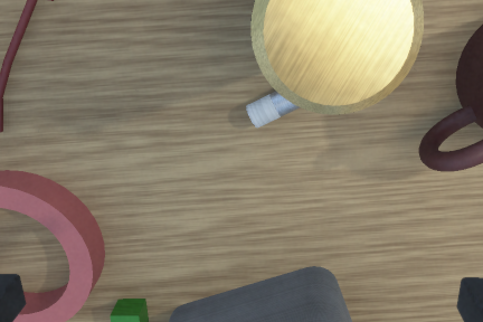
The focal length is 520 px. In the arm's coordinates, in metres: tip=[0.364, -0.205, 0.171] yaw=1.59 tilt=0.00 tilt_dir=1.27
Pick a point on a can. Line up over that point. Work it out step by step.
Can: pixel (337, 41)
Spot straight below the gripper: (264, 106)
Error right in the picture: about 0.026 m
Error up in the picture: about 0.052 m
Picture right, in the arm's axes = (cos(yaw), sin(yaw)) = (cos(1.59), sin(1.59)) = (-0.019, 1.000)
Picture up, in the arm's axes = (-sin(yaw), cos(yaw)) = (-1.000, -0.019)
Move = error right * picture right + error up * picture up = 0.026 * (-0.019, 1.000) + 0.052 * (-1.000, -0.019) = (-0.052, 0.025) m
Goal = tip + move = (0.364, -0.205) + (-0.052, 0.025) = (0.312, -0.180) m
Length of the move = sqrt((-0.052)^2 + 0.025^2) = 0.058 m
Lined up before the move (within 0.02 m)? 0.058 >= 0.02, so no
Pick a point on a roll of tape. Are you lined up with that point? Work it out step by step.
Roll of tape: pixel (35, 201)
Spot straight below the gripper: (264, 106)
Error right in the picture: about -0.133 m
Error up in the picture: about -0.053 m
Picture right, in the arm's axes = (cos(yaw), sin(yaw)) = (cos(1.59), sin(1.59)) = (-0.019, 1.000)
Picture up, in the arm's axes = (-sin(yaw), cos(yaw)) = (-1.000, -0.019)
Move = error right * picture right + error up * picture up = -0.133 * (-0.019, 1.000) + (-0.053) * (-1.000, -0.019) = (0.056, -0.132) m
Goal = tip + move = (0.364, -0.205) + (0.056, -0.132) = (0.420, -0.337) m
Length of the move = sqrt(0.056^2 + (-0.132)^2) = 0.143 m
Lined up (within 0.02 m)? 0.143 >= 0.02, so no
